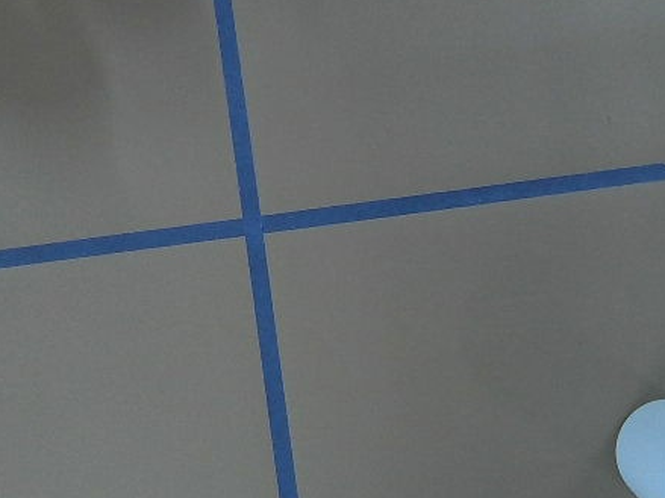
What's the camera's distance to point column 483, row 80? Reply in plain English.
Around 39.4 cm.
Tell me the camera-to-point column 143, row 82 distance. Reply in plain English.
Roughly 39.3 cm from the viewpoint.
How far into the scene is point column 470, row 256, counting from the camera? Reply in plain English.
It's roughly 38.7 cm from the lens.
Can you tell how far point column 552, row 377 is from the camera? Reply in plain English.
Depth: 38.3 cm.
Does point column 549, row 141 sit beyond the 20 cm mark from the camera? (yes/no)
Yes
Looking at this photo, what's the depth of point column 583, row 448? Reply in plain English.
Maybe 38.0 cm.
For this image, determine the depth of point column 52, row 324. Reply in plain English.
I'd estimate 38.4 cm.
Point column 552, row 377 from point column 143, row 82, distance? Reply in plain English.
The distance is about 27.7 cm.
